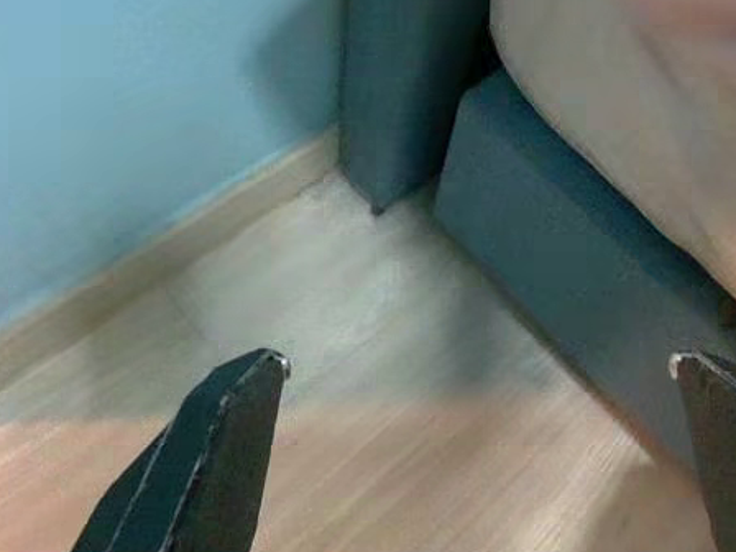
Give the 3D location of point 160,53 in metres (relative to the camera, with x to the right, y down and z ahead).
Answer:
(-0.151, -0.163, 0.498)

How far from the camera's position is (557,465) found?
0.609 meters

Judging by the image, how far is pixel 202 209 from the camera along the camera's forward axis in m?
0.668

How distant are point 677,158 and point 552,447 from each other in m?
0.358

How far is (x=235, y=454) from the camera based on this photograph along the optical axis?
3.47 inches

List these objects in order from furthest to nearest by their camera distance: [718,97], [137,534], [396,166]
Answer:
[396,166] > [718,97] > [137,534]

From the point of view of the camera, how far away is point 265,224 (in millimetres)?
720

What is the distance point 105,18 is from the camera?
449mm

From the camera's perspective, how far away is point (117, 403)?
628 mm

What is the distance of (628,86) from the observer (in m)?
0.340

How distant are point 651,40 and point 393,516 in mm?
445

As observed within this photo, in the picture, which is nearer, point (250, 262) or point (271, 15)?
point (271, 15)

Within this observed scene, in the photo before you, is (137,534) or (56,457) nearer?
(137,534)

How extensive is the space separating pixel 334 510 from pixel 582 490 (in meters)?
0.225

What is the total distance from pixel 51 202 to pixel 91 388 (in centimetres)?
18.2

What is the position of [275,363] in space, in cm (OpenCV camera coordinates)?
(-1.4, 1.4, 10.7)

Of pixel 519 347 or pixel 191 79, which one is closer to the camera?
pixel 191 79

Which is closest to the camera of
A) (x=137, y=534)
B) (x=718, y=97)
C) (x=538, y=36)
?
(x=137, y=534)

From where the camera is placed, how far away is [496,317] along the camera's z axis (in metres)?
0.677

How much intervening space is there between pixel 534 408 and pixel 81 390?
420 mm

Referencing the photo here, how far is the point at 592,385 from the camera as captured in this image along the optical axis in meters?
0.647

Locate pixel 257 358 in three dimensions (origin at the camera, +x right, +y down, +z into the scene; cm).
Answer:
(-1.6, 1.2, 10.2)

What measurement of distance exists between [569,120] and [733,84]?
13.9cm
